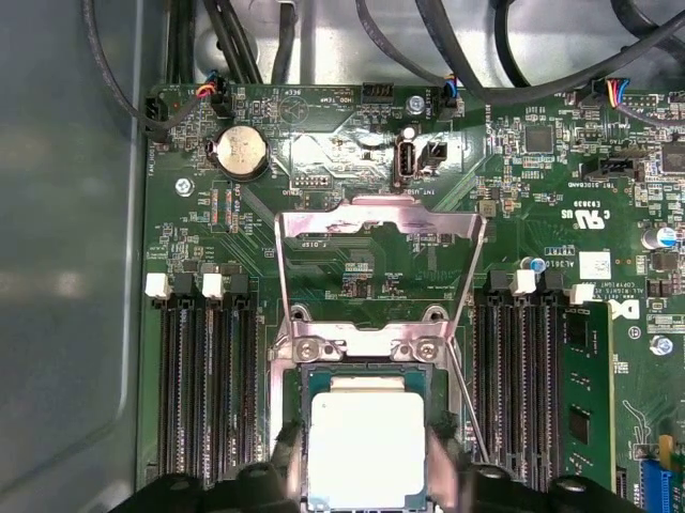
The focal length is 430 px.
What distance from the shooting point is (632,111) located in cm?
16.3

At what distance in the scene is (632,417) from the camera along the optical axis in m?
0.173

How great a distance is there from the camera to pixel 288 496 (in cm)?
9.5

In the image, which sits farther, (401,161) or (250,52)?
(250,52)

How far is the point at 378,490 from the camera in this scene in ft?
0.529

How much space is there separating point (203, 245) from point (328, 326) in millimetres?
61

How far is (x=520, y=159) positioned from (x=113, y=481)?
0.671ft

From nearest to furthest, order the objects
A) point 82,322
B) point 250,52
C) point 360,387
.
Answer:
point 82,322, point 360,387, point 250,52

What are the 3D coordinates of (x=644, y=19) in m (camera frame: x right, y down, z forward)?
(0.121, -0.097, 0.168)

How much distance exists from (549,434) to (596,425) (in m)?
0.025

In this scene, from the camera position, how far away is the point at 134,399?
16.7 cm

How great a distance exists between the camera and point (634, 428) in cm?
17.3

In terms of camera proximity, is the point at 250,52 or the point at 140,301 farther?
the point at 250,52

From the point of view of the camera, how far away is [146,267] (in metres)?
0.173

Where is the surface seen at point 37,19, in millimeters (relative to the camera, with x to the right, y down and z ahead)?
(-84, -67, 116)

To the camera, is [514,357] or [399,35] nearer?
[514,357]

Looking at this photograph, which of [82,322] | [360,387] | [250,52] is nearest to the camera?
[82,322]

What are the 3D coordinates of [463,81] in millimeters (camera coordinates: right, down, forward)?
(45, -66, 153)

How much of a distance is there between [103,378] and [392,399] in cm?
10.5

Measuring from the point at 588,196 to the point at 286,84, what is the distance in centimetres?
13.6

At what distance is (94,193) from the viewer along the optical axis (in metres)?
0.144

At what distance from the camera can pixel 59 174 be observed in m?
0.125

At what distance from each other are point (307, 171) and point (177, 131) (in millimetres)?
57
